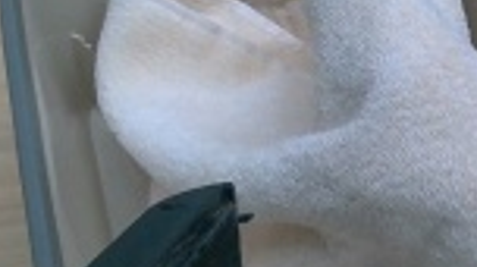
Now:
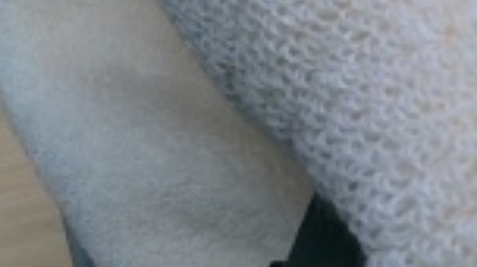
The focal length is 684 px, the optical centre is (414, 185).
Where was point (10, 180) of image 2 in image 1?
out of view
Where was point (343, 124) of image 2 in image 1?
moved
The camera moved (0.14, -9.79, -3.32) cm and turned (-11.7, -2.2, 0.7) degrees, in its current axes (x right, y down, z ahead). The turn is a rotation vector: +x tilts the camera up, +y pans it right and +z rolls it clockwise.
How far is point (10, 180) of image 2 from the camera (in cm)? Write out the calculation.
Same point in image 1: out of view, so can't triangulate
Depth ≈ 34.6 cm
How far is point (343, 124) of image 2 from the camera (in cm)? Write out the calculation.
Same point in image 1: it moved, so can't triangulate
Depth ≈ 8.2 cm
